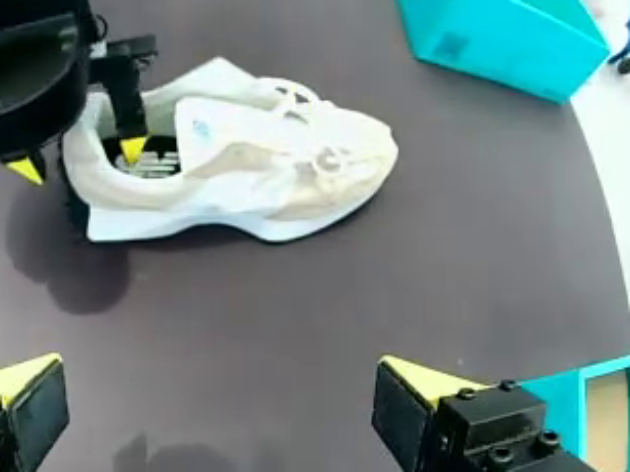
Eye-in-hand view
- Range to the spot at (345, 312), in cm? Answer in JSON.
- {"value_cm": 37.1}
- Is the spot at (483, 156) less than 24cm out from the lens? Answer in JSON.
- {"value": false}
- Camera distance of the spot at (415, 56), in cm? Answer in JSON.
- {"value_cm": 53.2}
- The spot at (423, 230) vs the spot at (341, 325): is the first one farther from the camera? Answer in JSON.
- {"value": true}
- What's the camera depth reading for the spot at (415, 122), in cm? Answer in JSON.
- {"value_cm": 48.5}
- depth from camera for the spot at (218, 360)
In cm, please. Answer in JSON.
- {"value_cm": 32.4}
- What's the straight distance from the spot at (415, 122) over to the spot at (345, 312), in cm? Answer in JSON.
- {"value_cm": 24.4}
